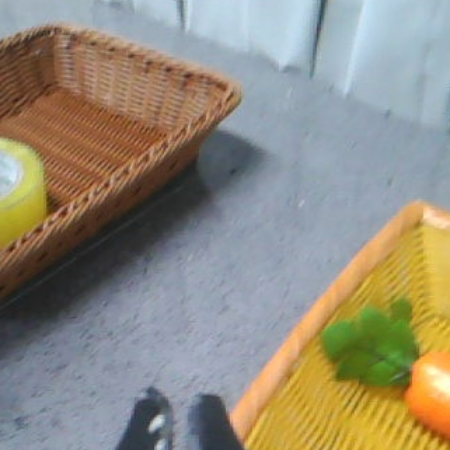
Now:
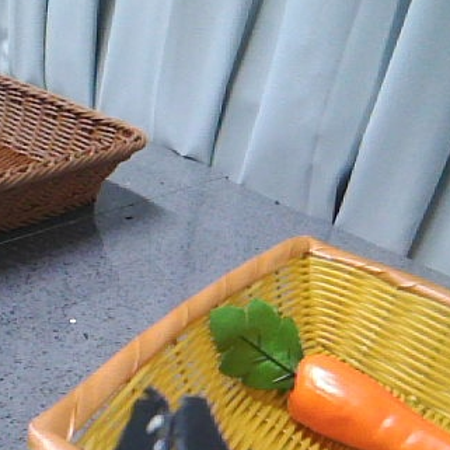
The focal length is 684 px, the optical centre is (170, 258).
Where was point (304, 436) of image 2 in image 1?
[423, 432]
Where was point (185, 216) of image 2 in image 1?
[290, 156]
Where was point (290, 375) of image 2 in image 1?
[407, 373]
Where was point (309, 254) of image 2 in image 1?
[422, 223]
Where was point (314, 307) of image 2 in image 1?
[430, 278]
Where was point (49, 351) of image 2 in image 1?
[173, 358]
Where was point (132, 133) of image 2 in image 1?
[226, 89]
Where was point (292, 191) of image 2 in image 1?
[403, 100]
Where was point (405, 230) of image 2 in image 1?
out of view
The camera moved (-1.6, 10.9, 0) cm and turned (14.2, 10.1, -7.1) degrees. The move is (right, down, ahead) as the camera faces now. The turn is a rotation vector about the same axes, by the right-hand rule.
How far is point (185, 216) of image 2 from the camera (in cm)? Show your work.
Same point in image 1: (290, 156)
Lens distortion: small
With the camera's turn undone = (290, 156) rotated by (-14.2, -10.1, 7.1) degrees = (169, 335)
Shift in y = 335 − 216 = 119 px
Pixels from centre = 335 − 258 = 77 px
Depth = (focal length × move down − pixels from centre × move ahead) / shift = (684 × 10.9 − 77 × 0) / 119 = (7455.6 − 0) / 119 = 7455.6 / 119 = 62.7 cm
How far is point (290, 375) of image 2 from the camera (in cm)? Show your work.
Same point in image 1: (407, 373)
Lens distortion: small
With the camera's turn undone = (407, 373) rotated by (-14.2, -10.1, 7.1) degrees = (264, 572)
Shift in y = 572 − 375 = 197 px
Pixels from centre = 572 − 258 = 314 px
Depth = (focal length × move down − pixels from centre × move ahead) / shift = (684 × 10.9 − 314 × 0) / 197 = (7455.6 − 0) / 197 = 7455.6 / 197 = 37.8 cm
